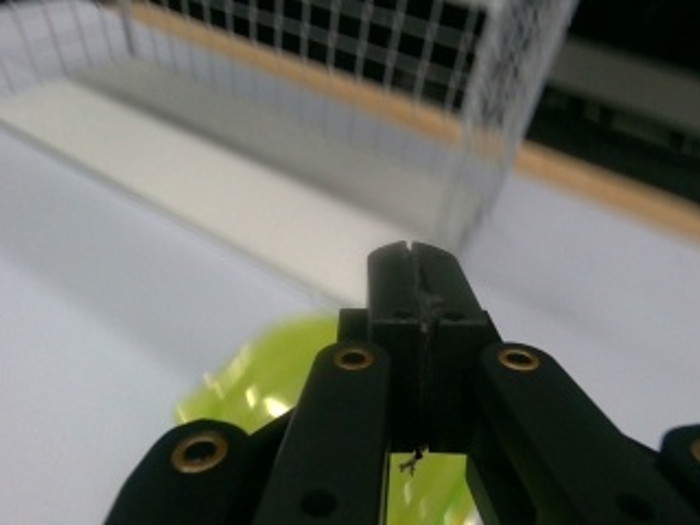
the spot at x=615, y=49 depth from viewpoint	143 centimeters
the spot at x=668, y=423 depth from viewpoint	25 centimeters
the spot at x=237, y=331 depth from viewpoint	27 centimeters
the spot at x=156, y=197 depth from viewpoint	33 centimeters
the spot at x=359, y=364 depth from viewpoint	7 centimeters
the spot at x=331, y=405 depth from viewpoint	6 centimeters
sensor-to-spot at x=670, y=292 distance	33 centimeters
